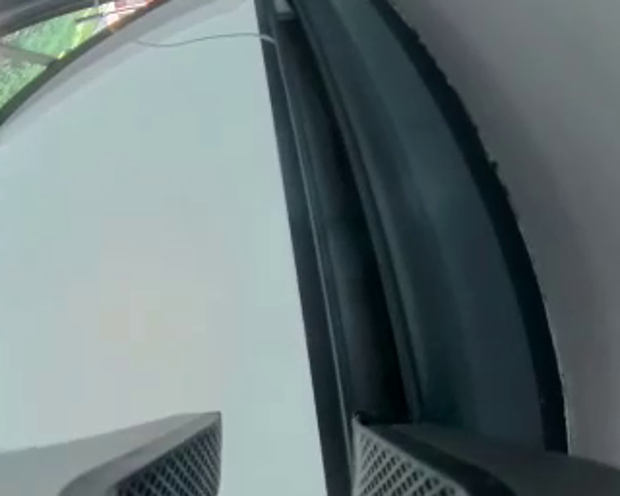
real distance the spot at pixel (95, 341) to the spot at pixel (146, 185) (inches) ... 7.4
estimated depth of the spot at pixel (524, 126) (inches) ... 6.8
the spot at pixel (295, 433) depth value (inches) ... 8.1
